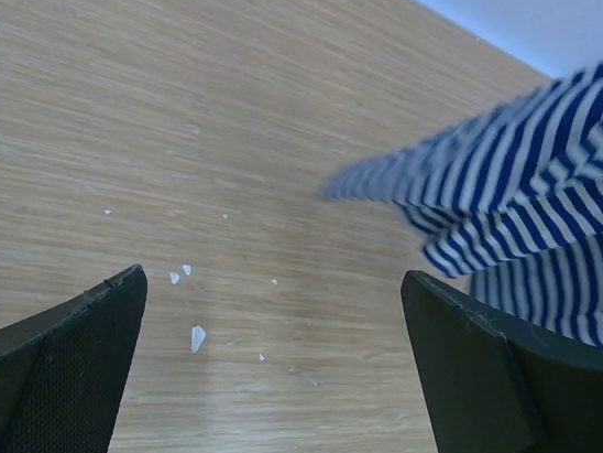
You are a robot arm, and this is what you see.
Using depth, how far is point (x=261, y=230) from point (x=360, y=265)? around 9.4 centimetres
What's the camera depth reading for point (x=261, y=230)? around 32.6 centimetres
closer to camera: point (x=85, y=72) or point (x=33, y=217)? point (x=33, y=217)
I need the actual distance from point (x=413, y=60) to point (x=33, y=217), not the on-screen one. around 46.3 centimetres
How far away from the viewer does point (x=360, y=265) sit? around 36.6 centimetres
